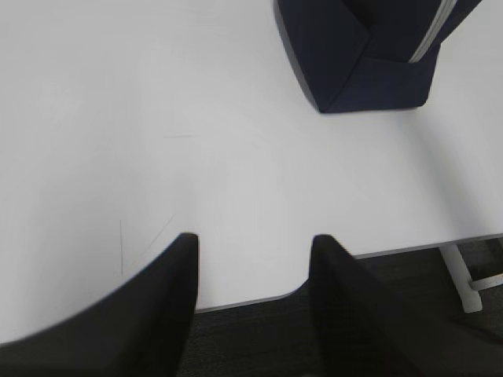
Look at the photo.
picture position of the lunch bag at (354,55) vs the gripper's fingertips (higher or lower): Higher.
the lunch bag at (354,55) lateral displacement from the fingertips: Right 9.7 centimetres.
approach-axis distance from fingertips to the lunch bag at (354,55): 30.0 centimetres.
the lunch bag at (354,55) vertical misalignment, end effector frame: Up 4.6 centimetres.
